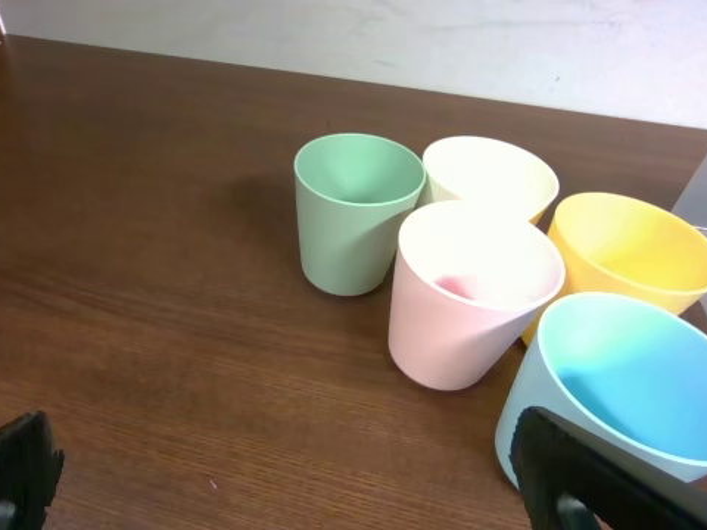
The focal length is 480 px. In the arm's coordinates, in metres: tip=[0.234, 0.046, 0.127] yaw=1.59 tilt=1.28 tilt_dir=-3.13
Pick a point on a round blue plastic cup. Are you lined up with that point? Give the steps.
Round blue plastic cup: pixel (635, 390)
Spot straight below the gripper: below the image
Offset right in the image ≈ 0.165 m
Offset up in the image ≈ 0.076 m
Image right, in the arm's axes = (cos(yaw), sin(yaw)) = (cos(1.59), sin(1.59)) = (-0.019, 1.000)
Image up, in the arm's axes = (-sin(yaw), cos(yaw)) = (-1.000, -0.019)
Move = offset right × image right + offset up × image up = 0.165 × (-0.019, 1.000) + 0.076 × (-1.000, -0.019) = (-0.079, 0.164) m
Goal = tip + move = (0.234, 0.046) + (-0.079, 0.164) = (0.155, 0.210) m
Distance to move = √((-0.079)² + 0.164²) = 0.182 m
Lined up (within 0.02 m)? 0.182 ≥ 0.02, so no
